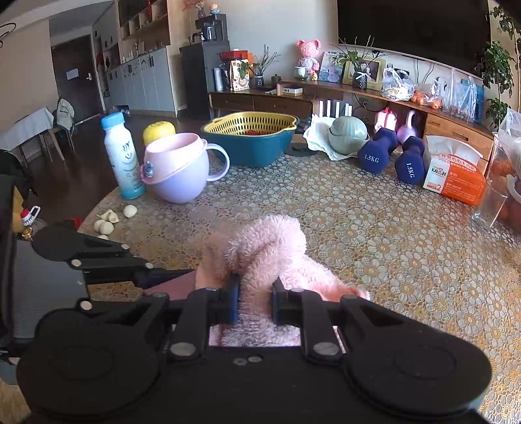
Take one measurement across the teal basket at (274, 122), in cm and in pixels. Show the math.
Actual size ≈ 16.7 cm
Opposite edges: (203, 135), (290, 142)
Size in the image = √((290 - 203)² + (142 - 135)²) = 87 px
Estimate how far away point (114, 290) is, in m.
0.253
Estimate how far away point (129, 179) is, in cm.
38.9
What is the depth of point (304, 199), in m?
0.376
